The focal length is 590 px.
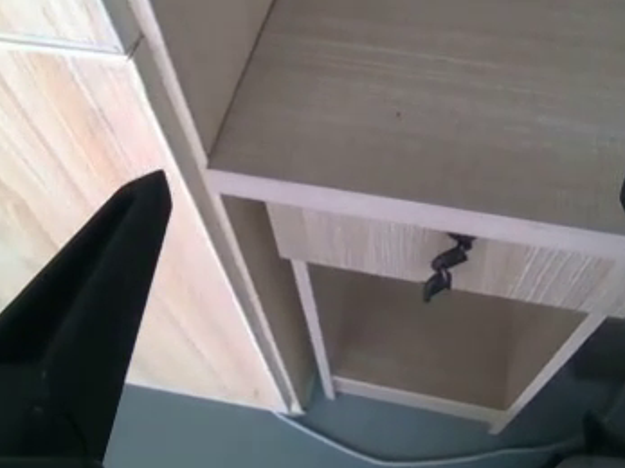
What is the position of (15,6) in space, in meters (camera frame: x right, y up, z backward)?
(-0.129, 0.099, -0.257)

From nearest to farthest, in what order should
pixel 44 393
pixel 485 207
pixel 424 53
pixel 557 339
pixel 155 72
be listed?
pixel 44 393, pixel 155 72, pixel 485 207, pixel 424 53, pixel 557 339

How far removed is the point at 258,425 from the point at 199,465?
103mm

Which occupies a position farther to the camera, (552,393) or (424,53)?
(552,393)

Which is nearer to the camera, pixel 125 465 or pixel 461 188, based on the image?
pixel 461 188

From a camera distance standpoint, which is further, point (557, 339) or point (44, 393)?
point (557, 339)

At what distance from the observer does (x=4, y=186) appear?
403 mm

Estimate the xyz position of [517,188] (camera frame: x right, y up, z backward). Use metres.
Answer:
(0.122, 0.027, -0.345)

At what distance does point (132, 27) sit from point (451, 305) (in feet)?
2.310

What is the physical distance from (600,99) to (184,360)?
534 mm

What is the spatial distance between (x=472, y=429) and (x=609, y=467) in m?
0.194

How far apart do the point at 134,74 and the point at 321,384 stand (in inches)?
28.94

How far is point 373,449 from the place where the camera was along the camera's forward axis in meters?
0.895

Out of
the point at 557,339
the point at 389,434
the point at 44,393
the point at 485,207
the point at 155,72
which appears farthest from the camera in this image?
the point at 389,434

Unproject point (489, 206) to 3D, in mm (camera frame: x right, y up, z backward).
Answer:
(104, 16, -341)

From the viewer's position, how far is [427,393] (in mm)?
827

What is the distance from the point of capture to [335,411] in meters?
0.923

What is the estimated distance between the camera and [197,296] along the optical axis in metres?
0.517

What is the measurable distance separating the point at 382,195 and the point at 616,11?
0.228 metres

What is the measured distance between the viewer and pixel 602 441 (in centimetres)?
86.9

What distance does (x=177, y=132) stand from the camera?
332mm

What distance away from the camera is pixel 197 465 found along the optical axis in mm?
903

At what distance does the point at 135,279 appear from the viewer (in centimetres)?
11.3
